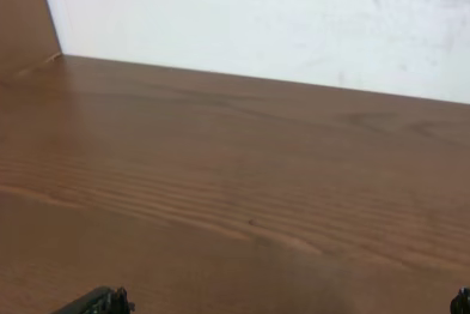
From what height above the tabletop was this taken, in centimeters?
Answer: 24.3 cm.
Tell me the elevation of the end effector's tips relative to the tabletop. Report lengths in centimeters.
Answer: 16.0 cm.
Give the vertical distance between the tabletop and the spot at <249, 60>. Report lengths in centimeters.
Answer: 2.7 cm.
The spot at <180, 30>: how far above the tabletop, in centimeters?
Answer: 6.2 cm.
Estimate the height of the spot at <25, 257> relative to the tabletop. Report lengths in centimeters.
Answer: 0.0 cm.
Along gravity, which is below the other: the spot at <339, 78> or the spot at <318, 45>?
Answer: The spot at <339, 78>.
